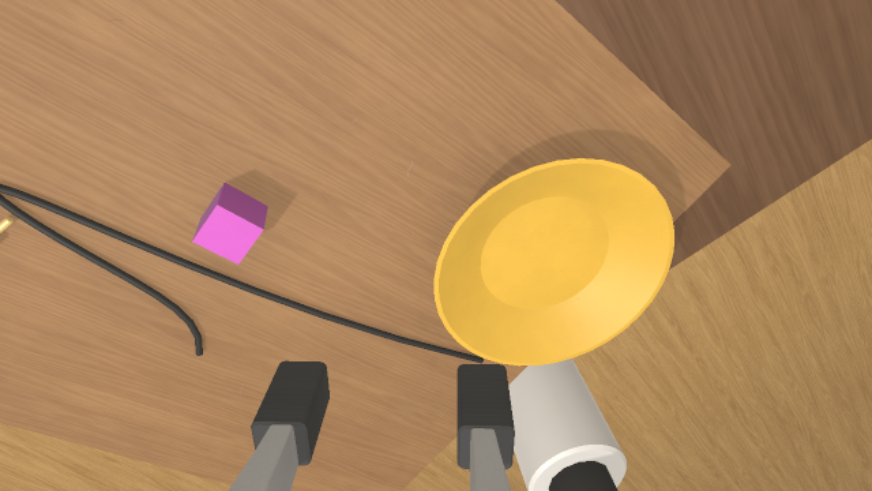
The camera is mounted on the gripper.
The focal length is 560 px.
Along the tool's pointing axis, how far past the tip is the block?

16.1 cm.

In end-effector terms, how much left/right and up/down until the tool tip points at the surface at (70, 87)?

17.1 cm to the left / 3.9 cm up.

Gripper needs to go left or right to reach the plate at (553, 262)?

Right.

